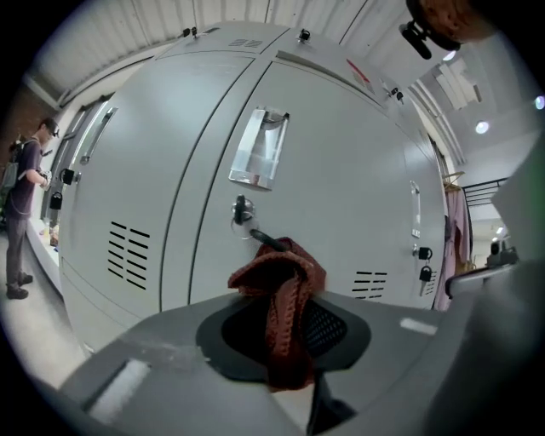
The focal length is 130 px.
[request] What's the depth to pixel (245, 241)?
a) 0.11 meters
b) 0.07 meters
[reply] a
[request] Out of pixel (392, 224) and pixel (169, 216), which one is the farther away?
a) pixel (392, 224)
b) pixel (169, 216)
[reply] a
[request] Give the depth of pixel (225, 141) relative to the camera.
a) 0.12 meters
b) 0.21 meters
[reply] a
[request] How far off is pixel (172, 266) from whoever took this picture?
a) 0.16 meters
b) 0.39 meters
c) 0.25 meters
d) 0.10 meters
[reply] d
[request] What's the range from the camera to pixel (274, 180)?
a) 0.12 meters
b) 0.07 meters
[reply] a
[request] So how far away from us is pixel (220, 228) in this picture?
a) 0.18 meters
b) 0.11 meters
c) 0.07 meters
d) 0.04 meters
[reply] b
